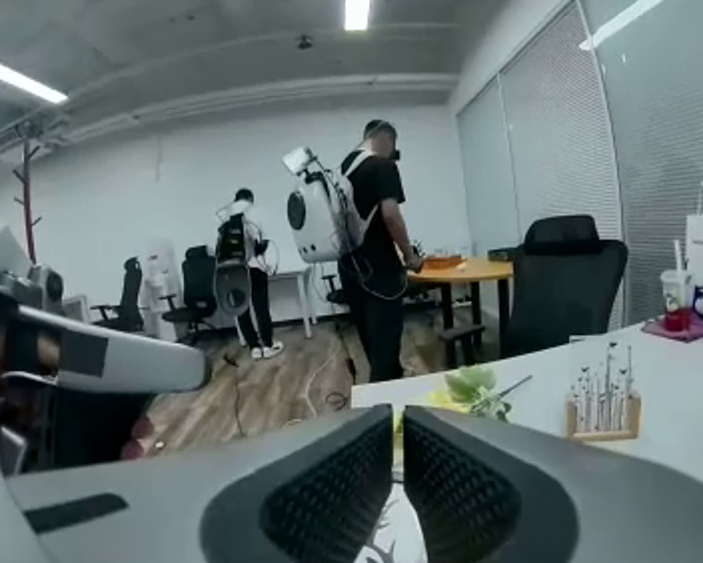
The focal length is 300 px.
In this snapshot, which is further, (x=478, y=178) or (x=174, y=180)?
(x=174, y=180)

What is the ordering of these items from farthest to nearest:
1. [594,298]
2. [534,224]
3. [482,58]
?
[482,58], [534,224], [594,298]

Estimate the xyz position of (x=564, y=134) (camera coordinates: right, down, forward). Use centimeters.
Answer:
(136.6, -95.6, 153.5)

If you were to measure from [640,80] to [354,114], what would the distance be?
3.154 metres

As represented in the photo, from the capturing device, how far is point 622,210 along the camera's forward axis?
119.8 centimetres

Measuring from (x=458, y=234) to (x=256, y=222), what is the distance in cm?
239.1

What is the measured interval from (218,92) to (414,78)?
2.274 meters

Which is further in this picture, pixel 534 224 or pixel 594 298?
pixel 534 224

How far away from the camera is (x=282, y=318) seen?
12.311 ft

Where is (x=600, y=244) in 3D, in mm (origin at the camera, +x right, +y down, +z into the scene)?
(989, -138, 960)

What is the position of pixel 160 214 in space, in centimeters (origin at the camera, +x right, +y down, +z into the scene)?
(-251.5, -83.7, 363.3)

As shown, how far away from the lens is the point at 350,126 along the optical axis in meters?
3.489

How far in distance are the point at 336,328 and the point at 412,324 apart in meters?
0.890

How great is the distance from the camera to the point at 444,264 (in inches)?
84.37

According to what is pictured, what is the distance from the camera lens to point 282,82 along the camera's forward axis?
9.959ft

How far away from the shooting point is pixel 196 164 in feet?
11.702

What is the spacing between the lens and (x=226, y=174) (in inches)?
140.64

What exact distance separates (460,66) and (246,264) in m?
3.290

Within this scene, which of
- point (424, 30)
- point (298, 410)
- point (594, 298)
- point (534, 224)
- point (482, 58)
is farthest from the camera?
point (424, 30)

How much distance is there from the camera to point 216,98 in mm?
3071

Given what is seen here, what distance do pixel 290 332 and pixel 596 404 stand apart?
3.550 metres

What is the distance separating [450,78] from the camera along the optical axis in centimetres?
294.5

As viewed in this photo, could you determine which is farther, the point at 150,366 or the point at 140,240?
the point at 140,240
